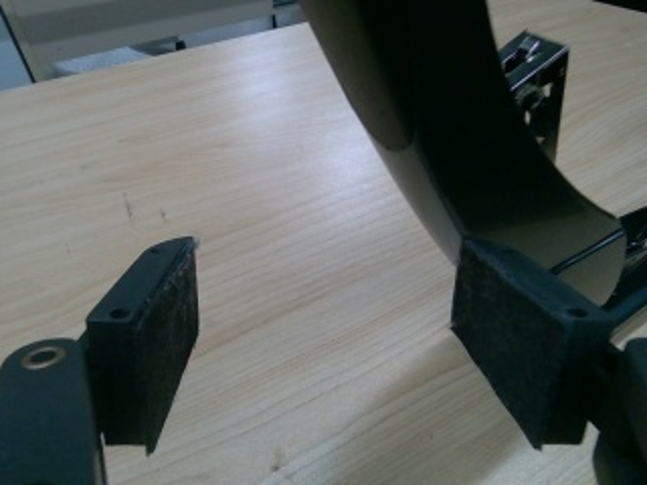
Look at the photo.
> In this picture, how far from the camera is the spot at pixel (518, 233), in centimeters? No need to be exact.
The spot at pixel (518, 233) sits about 12 centimeters away.
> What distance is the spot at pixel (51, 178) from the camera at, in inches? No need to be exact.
Looks like 13 inches.
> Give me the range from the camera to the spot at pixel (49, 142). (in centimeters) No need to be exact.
Its depth is about 36 centimeters.
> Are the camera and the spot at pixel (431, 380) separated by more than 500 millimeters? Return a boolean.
false
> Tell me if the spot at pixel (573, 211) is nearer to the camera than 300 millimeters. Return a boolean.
true
